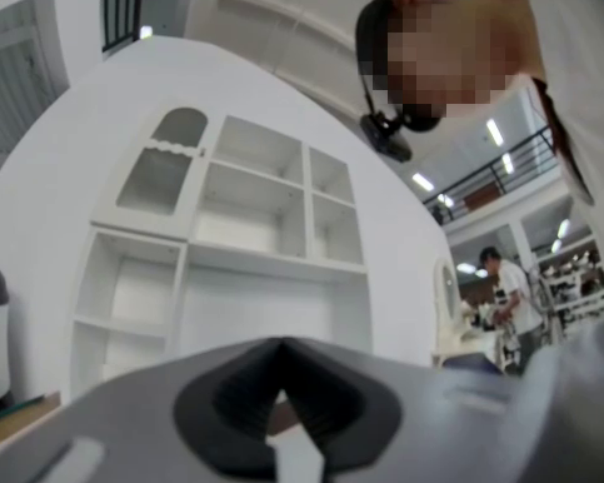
1. Checking: how far is the point at column 240, row 278 from my camera right now?
Options: 2301 mm | 1302 mm | 417 mm | 737 mm
737 mm
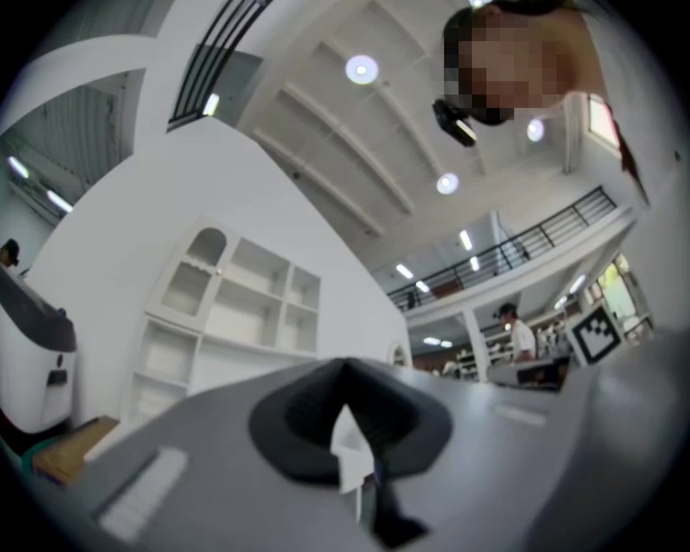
2. Checking: how far is the point at column 248, row 226 from my camera right now?
Options: 863 mm | 1262 mm
1262 mm
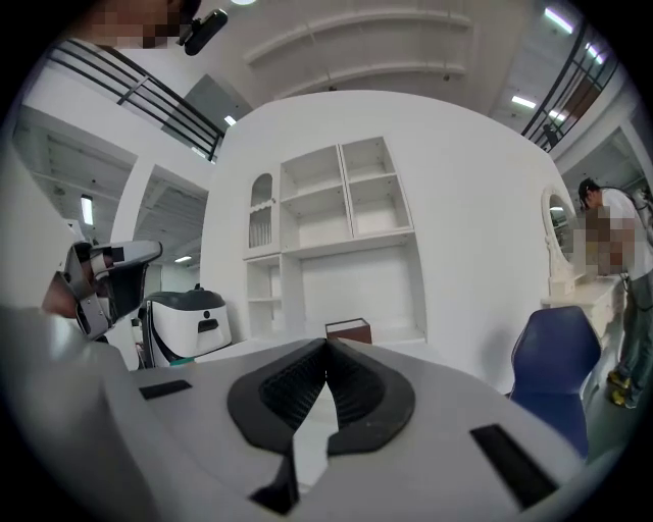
3. Checking: how far is the point at column 440, row 304 from my camera right now?
Options: 373 mm | 746 mm
746 mm
